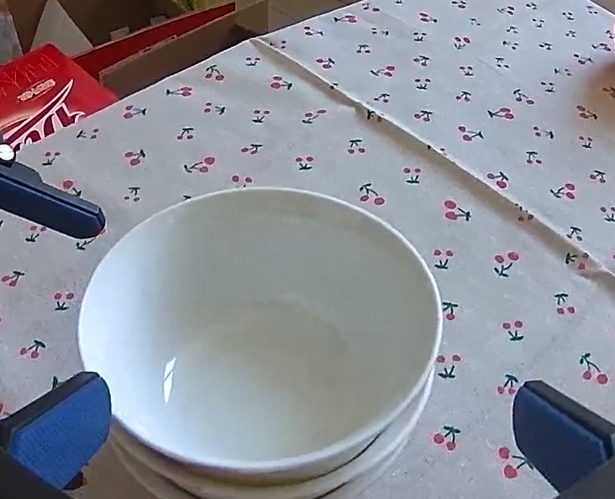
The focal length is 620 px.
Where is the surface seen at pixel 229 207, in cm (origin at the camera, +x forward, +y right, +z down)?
(20.5, -2.6, -1.4)

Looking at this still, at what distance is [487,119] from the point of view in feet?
1.280

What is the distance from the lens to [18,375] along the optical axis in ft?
0.857

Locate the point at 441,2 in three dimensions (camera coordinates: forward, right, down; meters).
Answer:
(0.492, 0.113, -0.208)

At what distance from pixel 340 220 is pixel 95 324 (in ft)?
0.271

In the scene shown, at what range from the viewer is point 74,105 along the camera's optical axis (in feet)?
2.028

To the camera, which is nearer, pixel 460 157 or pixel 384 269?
pixel 384 269

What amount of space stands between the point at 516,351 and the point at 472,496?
0.248ft

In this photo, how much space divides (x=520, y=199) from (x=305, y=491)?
0.241 metres

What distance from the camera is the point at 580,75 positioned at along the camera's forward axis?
1.419ft

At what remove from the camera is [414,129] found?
0.379 meters

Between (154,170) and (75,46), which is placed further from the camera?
(75,46)

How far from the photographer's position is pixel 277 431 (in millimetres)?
184

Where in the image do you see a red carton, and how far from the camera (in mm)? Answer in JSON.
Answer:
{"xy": [42, 99], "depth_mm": 628}

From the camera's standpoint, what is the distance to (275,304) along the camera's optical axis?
8.29 inches

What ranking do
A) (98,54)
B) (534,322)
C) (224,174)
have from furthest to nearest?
1. (98,54)
2. (224,174)
3. (534,322)

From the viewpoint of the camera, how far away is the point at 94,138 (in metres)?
0.371

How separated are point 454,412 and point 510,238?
0.362 feet
